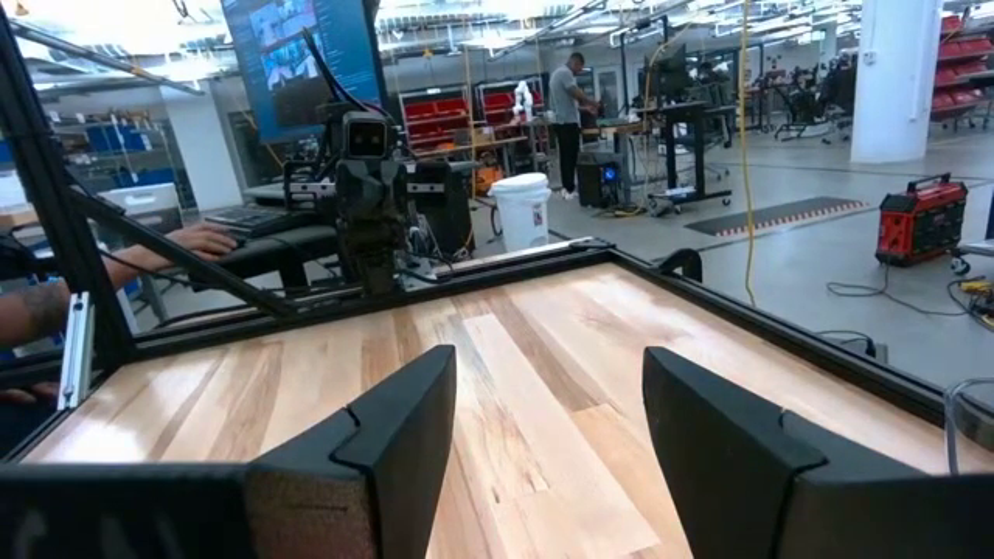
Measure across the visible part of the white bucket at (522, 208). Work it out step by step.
Real size ≈ 34.4 cm
Opposite edges: (500, 217), (547, 205)
Apparent size = √((547 - 500)² + (217 - 205)²) = 49 px
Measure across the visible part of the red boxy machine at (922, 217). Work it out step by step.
Real size ≈ 47.0 cm
Opposite edges: (918, 261), (926, 178)
Apparent size = √((926 - 918)² + (261 - 178)²) = 83 px
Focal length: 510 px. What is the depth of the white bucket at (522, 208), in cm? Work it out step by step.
Depth = focal length · real size / apparent size = 510 · 34.4 / 49 = 358.0 cm
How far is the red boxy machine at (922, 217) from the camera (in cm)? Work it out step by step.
Depth = focal length · real size / apparent size = 510 · 47.0 / 83 = 288.8 cm
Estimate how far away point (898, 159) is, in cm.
423.9
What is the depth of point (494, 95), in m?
4.620
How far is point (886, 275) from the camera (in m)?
2.629
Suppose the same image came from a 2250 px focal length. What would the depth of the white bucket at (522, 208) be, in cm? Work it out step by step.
Depth = focal length · real size / apparent size = 2250 · 34.4 / 49 = 1579.6 cm
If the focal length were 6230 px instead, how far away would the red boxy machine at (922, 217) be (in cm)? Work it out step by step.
Depth = focal length · real size / apparent size = 6230 · 47.0 / 83 = 3527.8 cm
